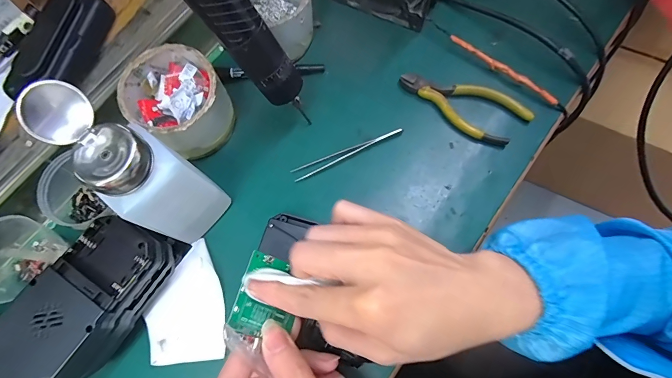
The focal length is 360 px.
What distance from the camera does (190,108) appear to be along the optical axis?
0.971 feet

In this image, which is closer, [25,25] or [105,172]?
[105,172]

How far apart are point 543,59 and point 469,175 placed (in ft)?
0.447

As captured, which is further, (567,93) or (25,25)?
(567,93)

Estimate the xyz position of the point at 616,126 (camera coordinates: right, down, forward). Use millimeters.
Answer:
(592, -132, 776)

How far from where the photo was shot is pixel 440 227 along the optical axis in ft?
1.001

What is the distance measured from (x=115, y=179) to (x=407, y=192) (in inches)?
8.73

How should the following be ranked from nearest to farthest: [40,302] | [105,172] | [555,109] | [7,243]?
1. [105,172]
2. [40,302]
3. [7,243]
4. [555,109]

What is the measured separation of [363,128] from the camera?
1.105 ft

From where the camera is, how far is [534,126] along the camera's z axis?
0.331 meters

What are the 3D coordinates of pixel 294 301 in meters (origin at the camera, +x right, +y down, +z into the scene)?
(-0.026, 0.071, 0.222)

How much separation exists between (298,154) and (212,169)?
0.080 metres

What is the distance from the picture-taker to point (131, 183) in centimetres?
21.0

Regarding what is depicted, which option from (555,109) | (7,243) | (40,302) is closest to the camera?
(40,302)

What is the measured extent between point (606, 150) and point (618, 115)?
0.226m

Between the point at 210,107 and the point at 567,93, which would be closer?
the point at 210,107

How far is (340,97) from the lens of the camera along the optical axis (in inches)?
13.68

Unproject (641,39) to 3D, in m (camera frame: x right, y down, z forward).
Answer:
(0.633, -0.310, 0.769)

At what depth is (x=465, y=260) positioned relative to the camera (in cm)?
24.0

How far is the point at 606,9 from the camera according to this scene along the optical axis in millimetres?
399

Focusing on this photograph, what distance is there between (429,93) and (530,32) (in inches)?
4.34

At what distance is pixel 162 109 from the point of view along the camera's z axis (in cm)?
30.3

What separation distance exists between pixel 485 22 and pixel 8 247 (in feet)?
1.540
